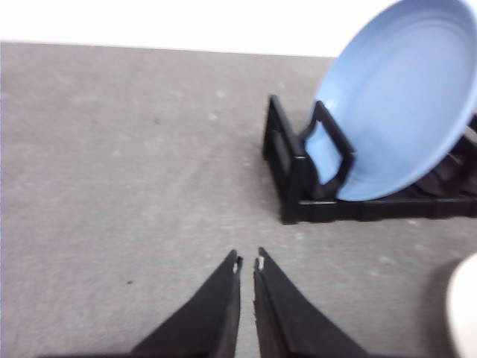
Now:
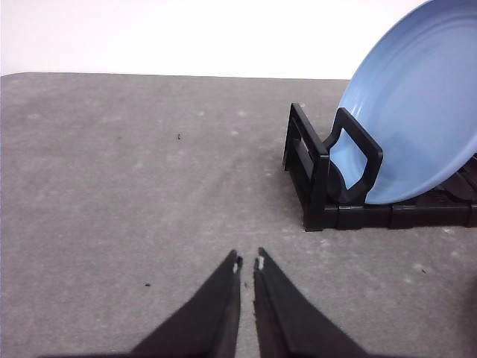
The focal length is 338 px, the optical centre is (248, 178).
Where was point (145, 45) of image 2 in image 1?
out of view
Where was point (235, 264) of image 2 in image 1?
on the gripper
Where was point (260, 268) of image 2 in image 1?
on the gripper
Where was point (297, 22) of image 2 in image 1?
out of view
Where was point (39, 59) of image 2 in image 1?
out of view
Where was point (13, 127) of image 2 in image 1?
out of view
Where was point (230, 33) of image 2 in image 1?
out of view
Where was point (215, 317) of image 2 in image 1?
on the gripper
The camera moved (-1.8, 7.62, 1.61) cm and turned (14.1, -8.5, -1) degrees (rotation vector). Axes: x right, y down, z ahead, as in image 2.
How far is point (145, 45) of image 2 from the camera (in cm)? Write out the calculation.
Match in image 1: out of view, so can't triangulate
Estimated depth ≈ 65.5 cm
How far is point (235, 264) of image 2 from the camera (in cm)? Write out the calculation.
Match in image 1: it moves with the camera, so can't triangulate
Estimated depth ≈ 11.4 cm
